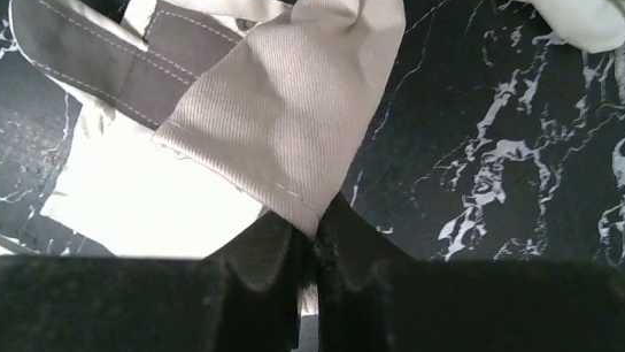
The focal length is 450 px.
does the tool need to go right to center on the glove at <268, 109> no
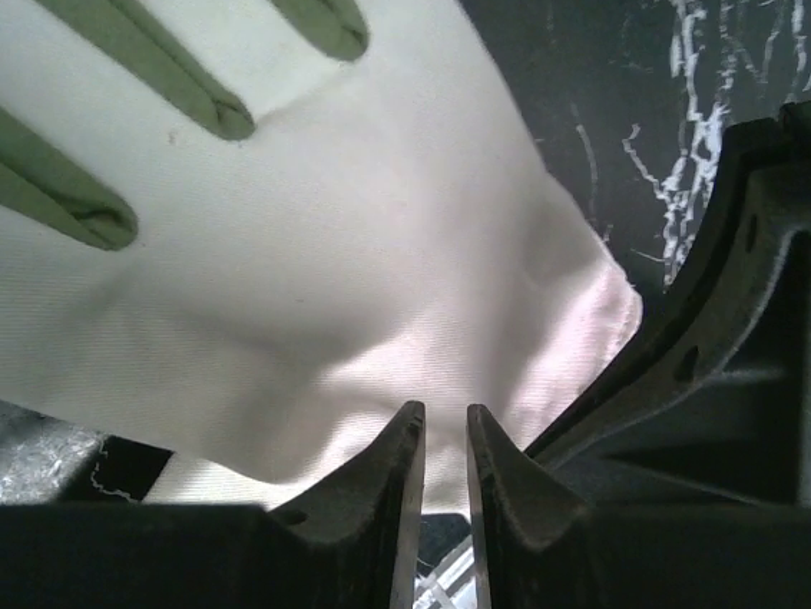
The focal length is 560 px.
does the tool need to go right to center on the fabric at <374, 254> no
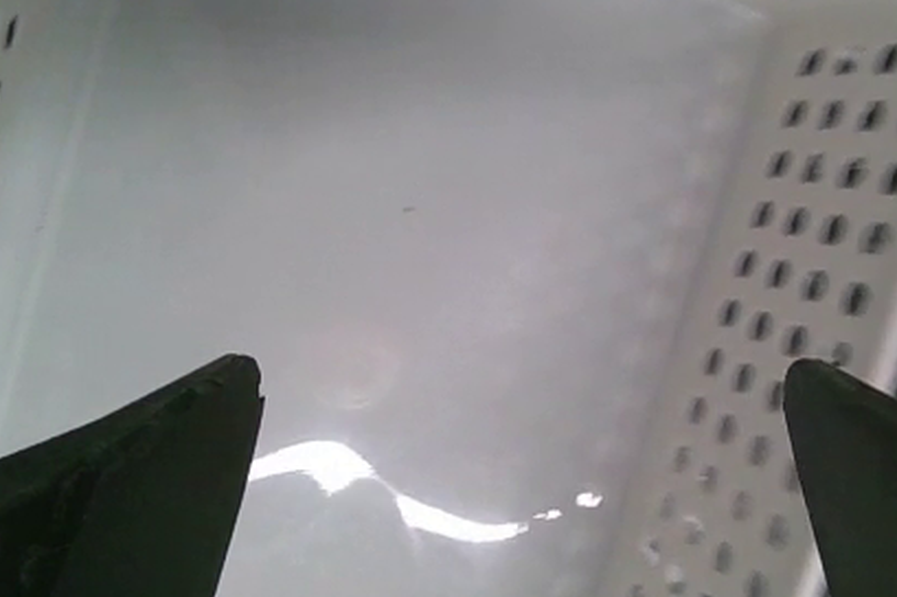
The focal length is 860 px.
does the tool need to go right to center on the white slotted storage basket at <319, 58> no
